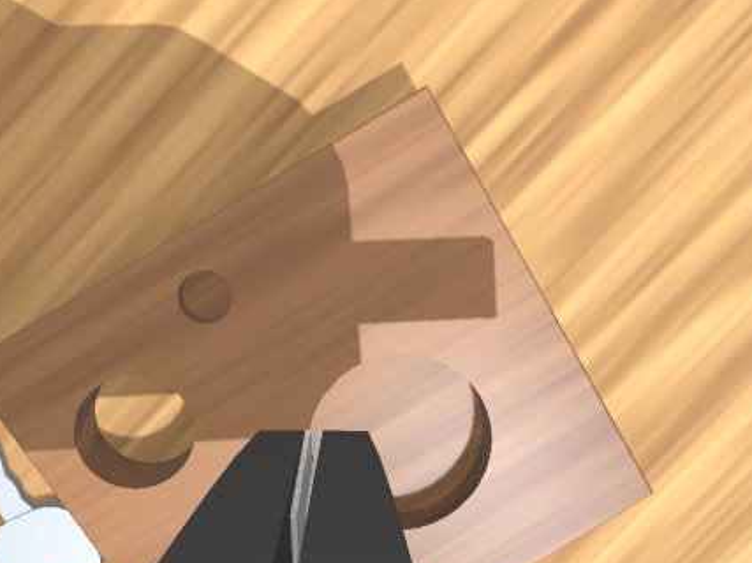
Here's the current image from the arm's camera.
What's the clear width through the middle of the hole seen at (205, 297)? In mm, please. About 10 millimeters
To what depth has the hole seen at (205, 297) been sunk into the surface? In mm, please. About 5 millimeters
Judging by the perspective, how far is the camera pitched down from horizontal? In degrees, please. About 81 degrees
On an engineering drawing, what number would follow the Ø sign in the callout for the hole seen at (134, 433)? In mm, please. About 22 millimeters
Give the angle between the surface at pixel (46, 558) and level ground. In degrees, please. About 0 degrees
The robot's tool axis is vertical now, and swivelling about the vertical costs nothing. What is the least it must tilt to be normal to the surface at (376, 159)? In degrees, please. About 0 degrees
